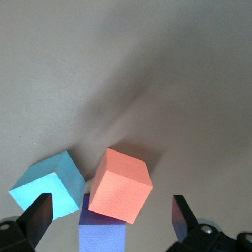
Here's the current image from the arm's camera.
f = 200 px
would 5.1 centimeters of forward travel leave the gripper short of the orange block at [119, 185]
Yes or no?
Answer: yes
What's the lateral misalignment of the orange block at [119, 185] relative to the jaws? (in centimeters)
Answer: right: 0.4 centimeters
